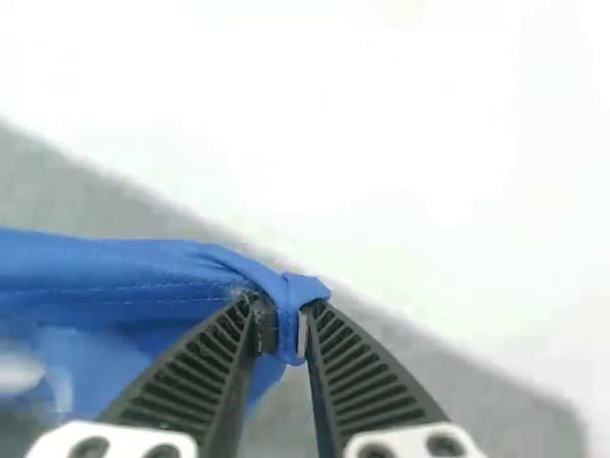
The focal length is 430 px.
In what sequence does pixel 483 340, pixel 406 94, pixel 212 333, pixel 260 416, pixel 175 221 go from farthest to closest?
pixel 483 340
pixel 175 221
pixel 406 94
pixel 260 416
pixel 212 333

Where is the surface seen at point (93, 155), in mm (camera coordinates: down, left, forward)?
(-92, 273, 534)

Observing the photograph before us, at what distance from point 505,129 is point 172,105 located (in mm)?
387

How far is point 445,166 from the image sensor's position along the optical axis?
1.666ft

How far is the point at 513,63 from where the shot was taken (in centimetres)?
46.0

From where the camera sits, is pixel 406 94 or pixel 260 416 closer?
pixel 260 416

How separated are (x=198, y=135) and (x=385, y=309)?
12.98 inches

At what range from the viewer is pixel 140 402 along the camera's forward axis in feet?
0.273

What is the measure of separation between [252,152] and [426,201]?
0.223 m

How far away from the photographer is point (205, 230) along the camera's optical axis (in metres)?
0.549

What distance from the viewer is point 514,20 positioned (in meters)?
0.450

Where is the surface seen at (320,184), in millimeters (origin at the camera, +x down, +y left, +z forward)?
(-56, -8, 533)

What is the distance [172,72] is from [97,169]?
0.155 m

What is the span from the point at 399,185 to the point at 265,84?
19.9 centimetres

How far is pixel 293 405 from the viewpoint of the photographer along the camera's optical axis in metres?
0.447

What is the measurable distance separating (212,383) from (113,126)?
513 mm

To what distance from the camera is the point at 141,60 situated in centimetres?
49.9

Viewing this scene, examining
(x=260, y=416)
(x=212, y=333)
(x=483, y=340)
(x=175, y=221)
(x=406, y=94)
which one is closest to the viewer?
(x=212, y=333)

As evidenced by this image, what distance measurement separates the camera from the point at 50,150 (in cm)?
52.9

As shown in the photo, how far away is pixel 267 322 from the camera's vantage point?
123 millimetres

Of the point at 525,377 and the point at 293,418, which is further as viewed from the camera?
the point at 525,377

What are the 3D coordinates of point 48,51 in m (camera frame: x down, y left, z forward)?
(-0.205, 0.306, 0.493)

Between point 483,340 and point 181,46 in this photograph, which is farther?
point 483,340
